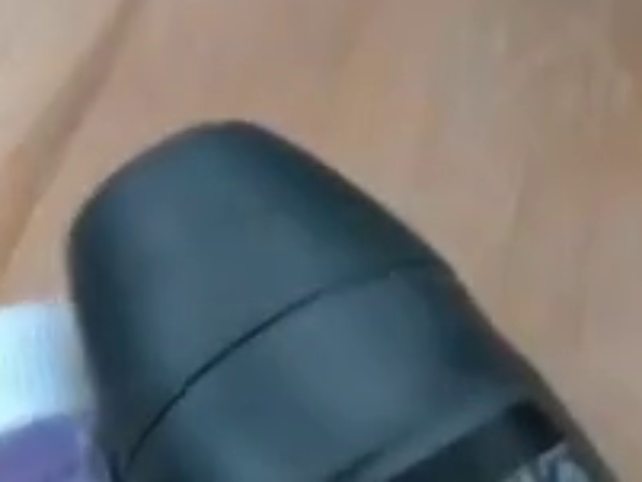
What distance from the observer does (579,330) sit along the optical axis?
15.2cm

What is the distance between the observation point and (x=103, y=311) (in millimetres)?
121

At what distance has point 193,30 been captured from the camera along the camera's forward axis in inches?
8.65

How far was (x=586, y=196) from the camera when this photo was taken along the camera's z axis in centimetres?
17.0

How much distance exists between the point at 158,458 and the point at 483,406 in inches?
1.35

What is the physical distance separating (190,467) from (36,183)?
0.102m

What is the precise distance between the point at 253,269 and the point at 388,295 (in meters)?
0.015

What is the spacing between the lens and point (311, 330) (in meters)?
0.108

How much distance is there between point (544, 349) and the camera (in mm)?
150

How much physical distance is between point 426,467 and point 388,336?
0.015 metres

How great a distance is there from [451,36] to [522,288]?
6.6cm

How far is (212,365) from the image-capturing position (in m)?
0.108

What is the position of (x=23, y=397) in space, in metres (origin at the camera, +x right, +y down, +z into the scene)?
(-0.040, 0.021, 0.138)

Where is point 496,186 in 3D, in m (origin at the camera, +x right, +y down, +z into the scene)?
(0.029, -0.009, 0.175)

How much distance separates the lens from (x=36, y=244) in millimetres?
182

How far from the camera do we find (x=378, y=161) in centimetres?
18.4

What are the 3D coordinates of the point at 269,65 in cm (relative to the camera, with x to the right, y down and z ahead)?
(-1.0, -3.3, 20.7)
